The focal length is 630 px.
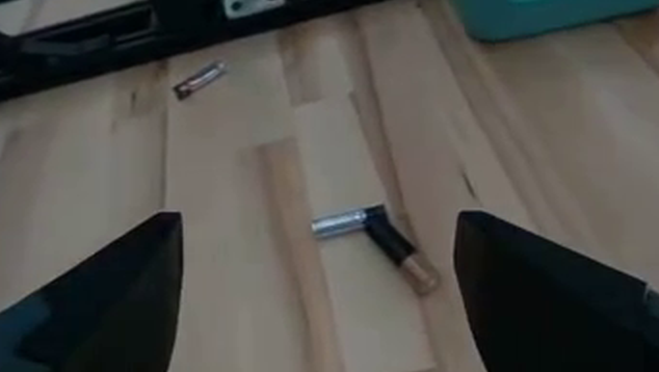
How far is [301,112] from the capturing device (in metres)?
0.435

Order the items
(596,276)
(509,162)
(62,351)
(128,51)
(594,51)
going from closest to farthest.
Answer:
(62,351)
(596,276)
(509,162)
(594,51)
(128,51)

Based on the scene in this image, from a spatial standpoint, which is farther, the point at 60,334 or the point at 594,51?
the point at 594,51

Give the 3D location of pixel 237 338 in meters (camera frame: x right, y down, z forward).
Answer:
(-0.048, 0.078, 0.329)

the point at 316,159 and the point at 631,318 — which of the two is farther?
the point at 316,159

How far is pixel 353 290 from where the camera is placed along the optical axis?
0.337 m

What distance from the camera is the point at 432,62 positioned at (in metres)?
0.446

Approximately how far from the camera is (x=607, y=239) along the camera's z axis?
33.6cm

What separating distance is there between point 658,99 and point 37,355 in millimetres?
405

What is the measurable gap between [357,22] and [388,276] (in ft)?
0.769

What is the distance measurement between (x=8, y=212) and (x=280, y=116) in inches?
7.94

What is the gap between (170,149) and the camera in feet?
1.416

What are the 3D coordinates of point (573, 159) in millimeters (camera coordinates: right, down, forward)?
(136, -16, 372)

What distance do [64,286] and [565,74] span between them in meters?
0.397

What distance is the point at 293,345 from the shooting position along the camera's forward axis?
0.322 meters

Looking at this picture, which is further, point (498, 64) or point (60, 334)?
point (498, 64)

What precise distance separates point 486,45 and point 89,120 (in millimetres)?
301

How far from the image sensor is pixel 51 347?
6.1cm

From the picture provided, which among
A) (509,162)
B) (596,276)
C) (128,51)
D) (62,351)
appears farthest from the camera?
(128,51)

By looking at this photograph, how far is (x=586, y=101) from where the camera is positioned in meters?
0.399

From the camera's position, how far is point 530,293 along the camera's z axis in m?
0.087

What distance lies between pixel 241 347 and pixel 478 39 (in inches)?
10.66

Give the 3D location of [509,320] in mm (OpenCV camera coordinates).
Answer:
(25, 18, 93)
